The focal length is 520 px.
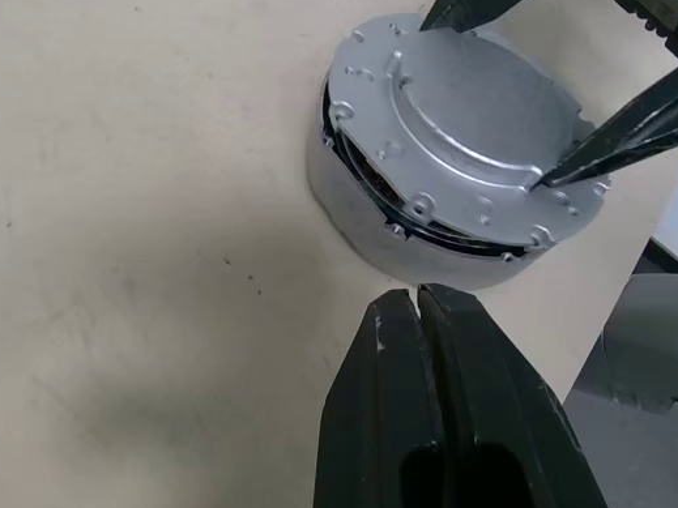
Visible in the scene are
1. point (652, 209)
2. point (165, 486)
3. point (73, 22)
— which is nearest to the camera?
point (165, 486)

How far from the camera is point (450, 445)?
0.063 m

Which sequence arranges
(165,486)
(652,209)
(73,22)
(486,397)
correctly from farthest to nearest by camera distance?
1. (652,209)
2. (73,22)
3. (165,486)
4. (486,397)

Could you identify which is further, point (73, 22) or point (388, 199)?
point (73, 22)

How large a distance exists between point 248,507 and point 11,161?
111 mm

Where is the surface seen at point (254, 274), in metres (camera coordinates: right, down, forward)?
(-0.024, 0.006, 0.147)

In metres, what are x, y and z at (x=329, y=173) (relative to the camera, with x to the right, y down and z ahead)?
(-0.003, -0.023, 0.149)

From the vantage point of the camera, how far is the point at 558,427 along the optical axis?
0.063 meters

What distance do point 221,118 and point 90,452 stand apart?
10.2cm

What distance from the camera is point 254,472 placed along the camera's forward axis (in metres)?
0.126

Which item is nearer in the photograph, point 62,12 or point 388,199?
point 388,199

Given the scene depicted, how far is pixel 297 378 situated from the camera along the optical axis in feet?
0.454

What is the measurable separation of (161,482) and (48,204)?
0.078 metres

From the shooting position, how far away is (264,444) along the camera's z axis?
12.9 cm

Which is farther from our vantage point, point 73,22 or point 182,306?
point 73,22

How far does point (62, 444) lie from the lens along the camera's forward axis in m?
0.119

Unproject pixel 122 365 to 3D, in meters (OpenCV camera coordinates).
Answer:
(-0.054, 0.028, 0.129)

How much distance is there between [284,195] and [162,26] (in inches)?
2.92

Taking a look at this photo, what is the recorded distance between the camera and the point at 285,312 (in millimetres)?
145

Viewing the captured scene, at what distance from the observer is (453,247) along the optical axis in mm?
136

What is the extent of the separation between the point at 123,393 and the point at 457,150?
10.5 cm

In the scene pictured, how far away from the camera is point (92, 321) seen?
0.132m

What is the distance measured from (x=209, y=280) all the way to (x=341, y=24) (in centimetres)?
11.8
